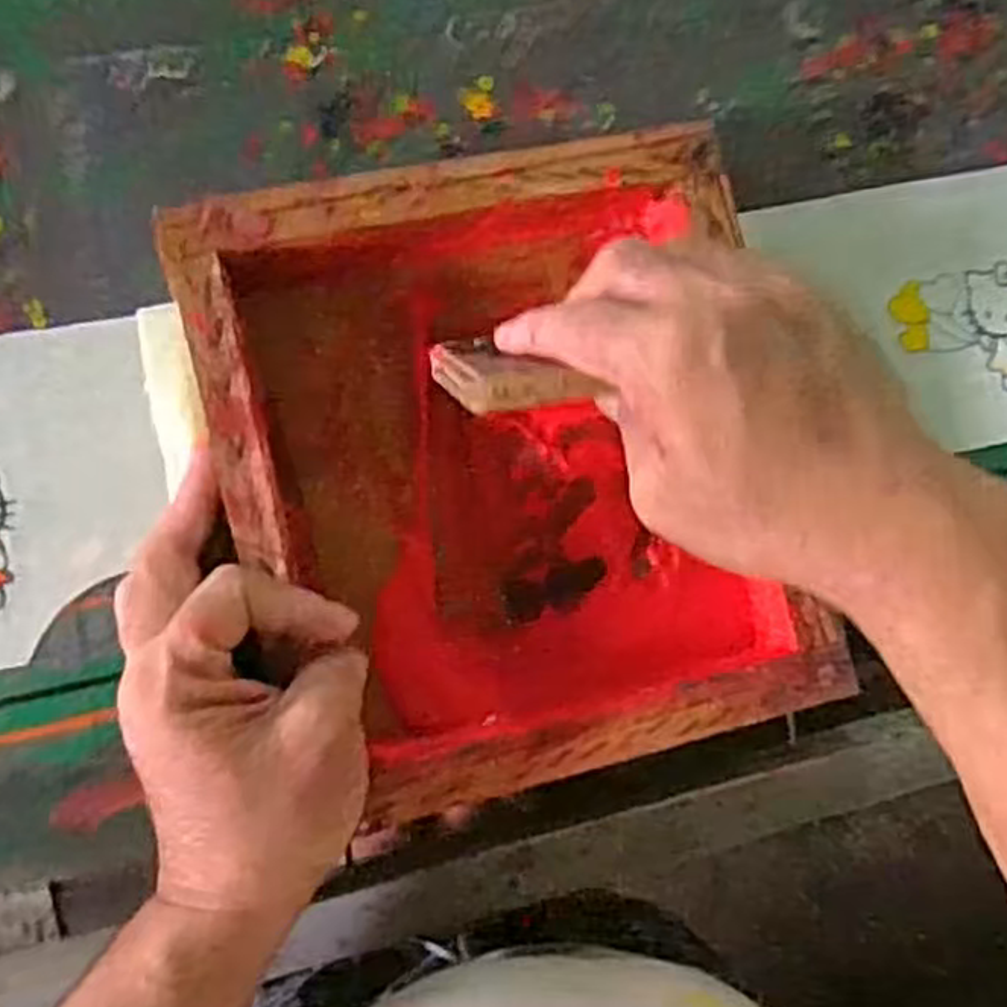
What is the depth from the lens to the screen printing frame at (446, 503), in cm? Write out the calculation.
Edge pixels: (427, 163), (586, 770)
Real span across the line of sight ≈ 26.4 cm
Span in pixels = √((586 − 427)² + (770 − 163)²) = 627 px
Focal length ≈ 1040 px
Depth = focal length × real span / span in pixels = 1040 × 26.4 / 627 = 43.8 cm
